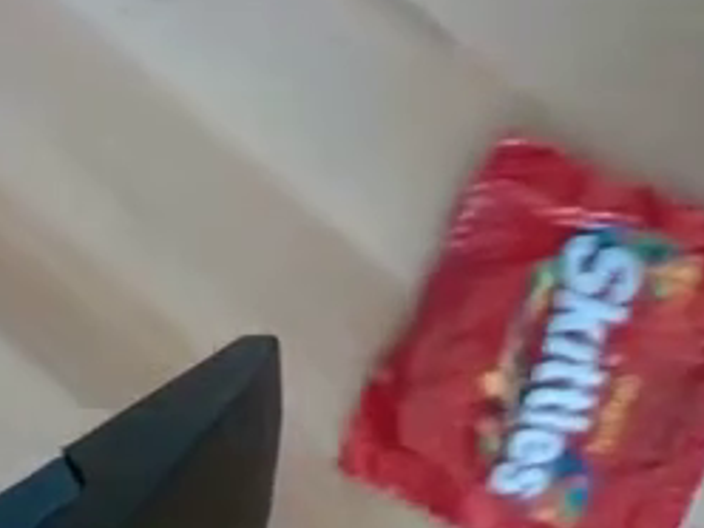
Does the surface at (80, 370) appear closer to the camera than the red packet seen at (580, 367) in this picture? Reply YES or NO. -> NO.
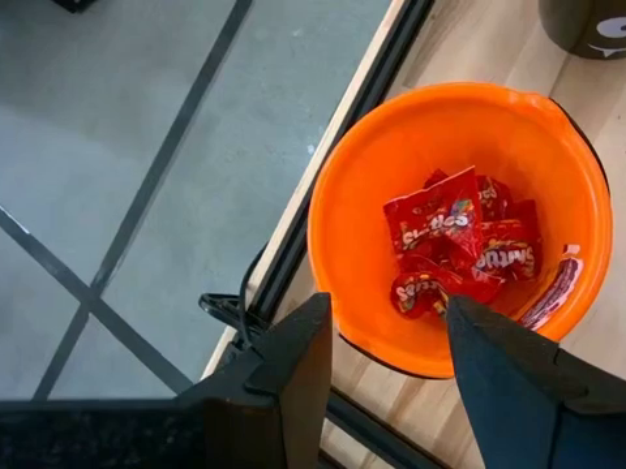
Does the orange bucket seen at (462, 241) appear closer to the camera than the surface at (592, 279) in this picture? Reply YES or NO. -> NO.
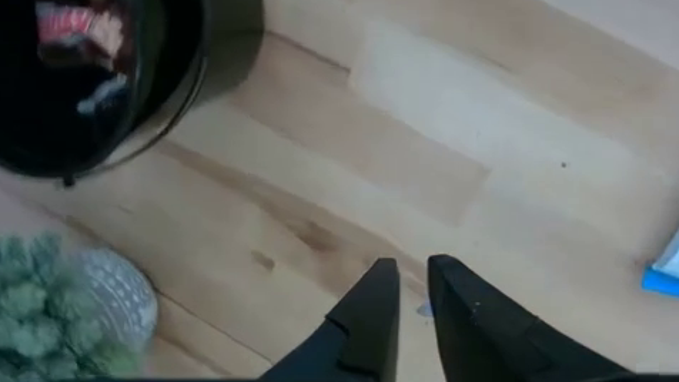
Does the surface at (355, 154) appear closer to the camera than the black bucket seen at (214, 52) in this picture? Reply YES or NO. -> NO.
